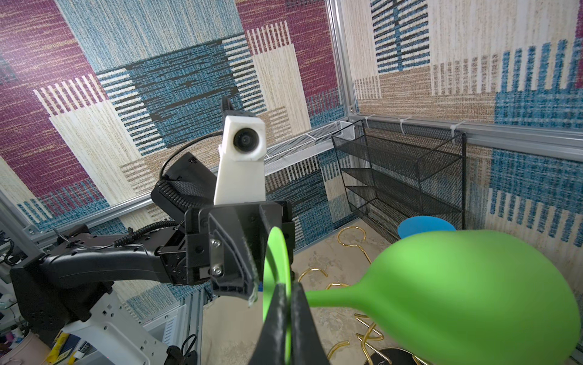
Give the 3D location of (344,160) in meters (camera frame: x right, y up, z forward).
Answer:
(0.225, 0.075, 0.828)

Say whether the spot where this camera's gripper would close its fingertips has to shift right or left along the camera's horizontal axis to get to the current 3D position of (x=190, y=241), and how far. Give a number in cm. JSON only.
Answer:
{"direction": "left", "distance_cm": 8.4}

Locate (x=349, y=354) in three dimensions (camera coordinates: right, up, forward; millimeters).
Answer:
(142, -378, 475)

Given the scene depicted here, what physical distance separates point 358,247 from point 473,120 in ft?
1.548

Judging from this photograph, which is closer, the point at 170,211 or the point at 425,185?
the point at 170,211

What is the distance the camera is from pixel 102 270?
28.9 centimetres

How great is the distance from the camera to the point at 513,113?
357 mm

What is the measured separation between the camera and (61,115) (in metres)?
0.515

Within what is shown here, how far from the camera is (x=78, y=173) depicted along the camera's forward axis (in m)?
0.561

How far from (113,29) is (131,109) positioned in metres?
0.175

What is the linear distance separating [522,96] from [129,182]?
908 mm

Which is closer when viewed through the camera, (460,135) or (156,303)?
(460,135)

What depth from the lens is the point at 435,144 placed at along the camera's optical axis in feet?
1.521

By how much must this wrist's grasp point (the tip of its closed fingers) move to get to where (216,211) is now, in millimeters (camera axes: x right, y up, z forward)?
(-57, 26, 72)

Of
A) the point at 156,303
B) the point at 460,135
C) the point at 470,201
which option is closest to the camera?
the point at 460,135

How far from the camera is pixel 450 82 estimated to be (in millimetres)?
426

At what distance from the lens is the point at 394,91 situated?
0.564m

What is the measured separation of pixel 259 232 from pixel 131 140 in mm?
590

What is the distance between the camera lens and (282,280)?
3.63 inches

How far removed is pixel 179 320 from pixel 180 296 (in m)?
0.091

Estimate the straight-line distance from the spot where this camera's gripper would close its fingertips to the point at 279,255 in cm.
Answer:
1.7

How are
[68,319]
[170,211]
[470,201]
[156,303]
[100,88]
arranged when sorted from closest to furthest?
[170,211]
[68,319]
[470,201]
[100,88]
[156,303]

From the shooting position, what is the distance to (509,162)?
1.286 feet

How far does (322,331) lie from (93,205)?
72.0cm

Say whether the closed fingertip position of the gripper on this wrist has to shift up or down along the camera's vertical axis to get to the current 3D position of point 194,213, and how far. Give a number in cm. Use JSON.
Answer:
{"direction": "up", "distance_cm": 2.3}

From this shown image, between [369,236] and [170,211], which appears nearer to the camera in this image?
[170,211]

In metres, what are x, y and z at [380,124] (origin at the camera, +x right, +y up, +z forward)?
(0.272, 0.152, 0.604)
